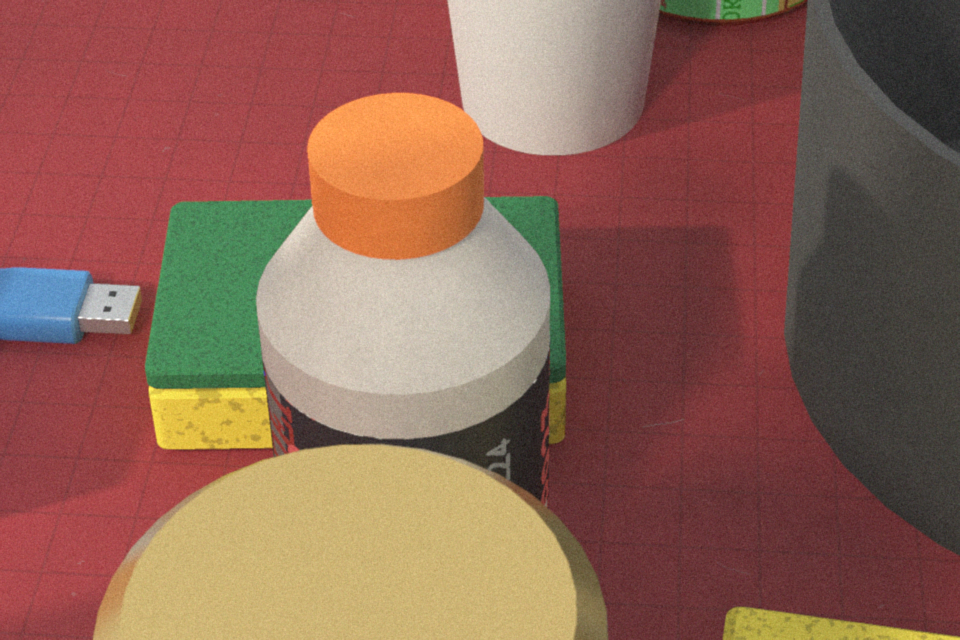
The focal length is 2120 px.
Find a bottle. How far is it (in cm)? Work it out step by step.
Pixel: (407, 299)
Endpoints: (256, 301), (549, 301)
Size in pixels = 549 - 256 = 293 px
Physical size ≈ 5.3 cm
Depth = focal length * physical size / size in pixels = 2120 * 5.3 / 293 = 38.3 cm
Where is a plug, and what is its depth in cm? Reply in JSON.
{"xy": [62, 305], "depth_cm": 48.1}
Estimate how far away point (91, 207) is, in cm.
52.4
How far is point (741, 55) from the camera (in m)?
0.568
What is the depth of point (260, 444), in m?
0.458
